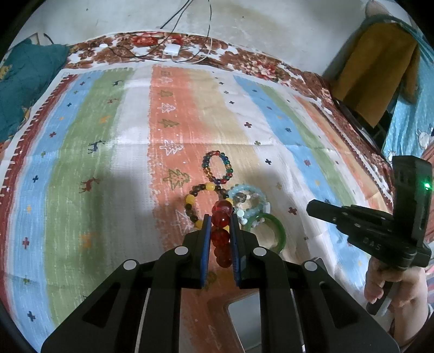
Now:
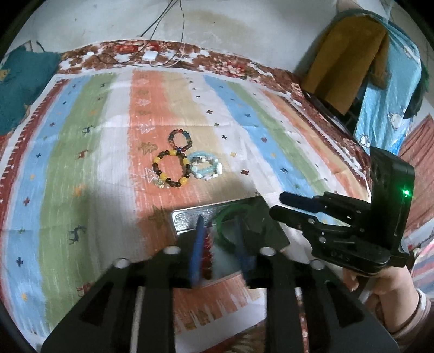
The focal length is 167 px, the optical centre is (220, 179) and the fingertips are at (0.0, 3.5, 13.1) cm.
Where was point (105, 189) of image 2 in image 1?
[124, 244]
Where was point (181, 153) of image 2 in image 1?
[220, 189]
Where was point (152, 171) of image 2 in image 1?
[184, 216]
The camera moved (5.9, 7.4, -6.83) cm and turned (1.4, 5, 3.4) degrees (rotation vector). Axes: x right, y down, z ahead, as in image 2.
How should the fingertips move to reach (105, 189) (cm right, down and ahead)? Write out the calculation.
Same point in image 1: (124, 244)
Lens distortion: too large to triangulate
Depth ≈ 22.7 cm
Right of the camera ≈ -18.8 cm
Down from the camera ≈ 1.7 cm
From the fingertips = (right, down, depth) - fingertips = (-18.8, 1.7, 22.7) - (0.0, 3.5, 13.1) = (-18.8, -1.8, 9.6) cm
If I closed now, would that point be between the fingertips? no
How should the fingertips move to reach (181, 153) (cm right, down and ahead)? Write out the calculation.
Same point in image 1: (220, 189)
Lens distortion: small
With the camera's turn undone = (220, 189) rotated by (-1.4, -5, -3.4) degrees = (206, 194)
Parallax in y = 194 - 153 = 41 px
Pixels from centre = 194 - 179 = 15 px
Depth = (focal length × move down - pixels from centre × move ahead) / parallax = (167 × 7.4 - 15 × (-6.83)) / 41 = (1235.8 - (-102.45)) / 41 = 1338.25 / 41 = 32.6 cm
Right of the camera ≈ -7.8 cm
Down from the camera ≈ -5.2 cm
From the fingertips = (right, down, depth) - fingertips = (-7.8, -5.2, 32.6) - (0.0, 3.5, 13.1) = (-7.8, -8.7, 19.5) cm
If I closed now, would that point be between the fingertips? no
